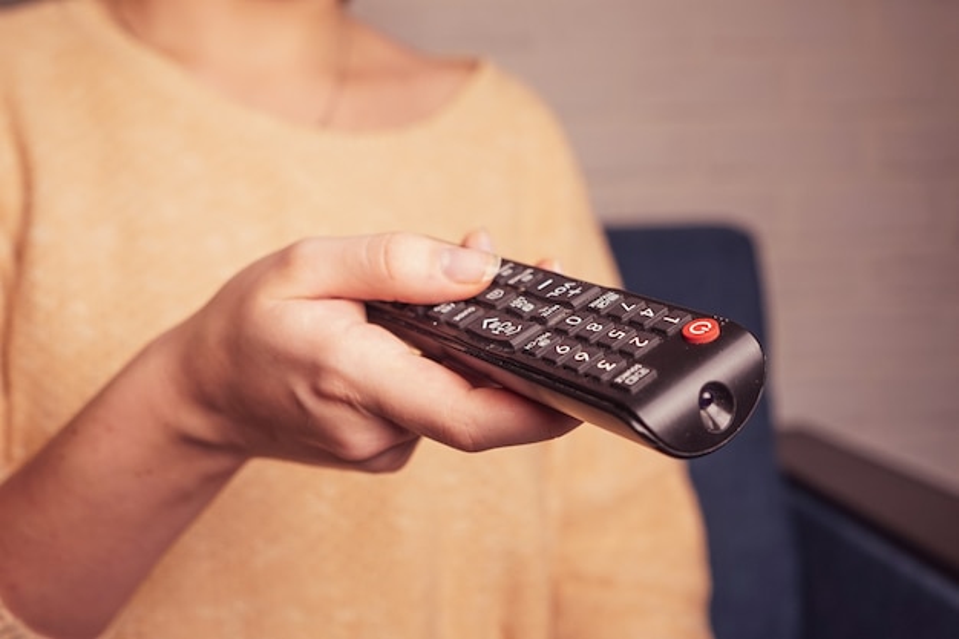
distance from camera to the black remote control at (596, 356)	16 inches.
